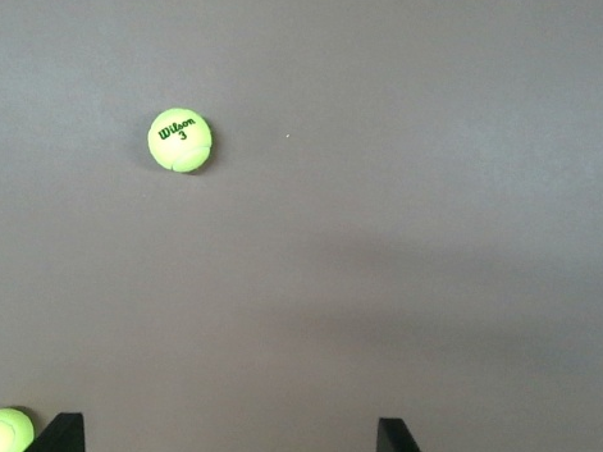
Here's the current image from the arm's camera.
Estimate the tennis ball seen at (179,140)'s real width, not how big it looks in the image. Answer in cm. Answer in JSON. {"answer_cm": 6.7}
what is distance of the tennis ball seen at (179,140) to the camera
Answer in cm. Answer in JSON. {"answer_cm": 52.0}
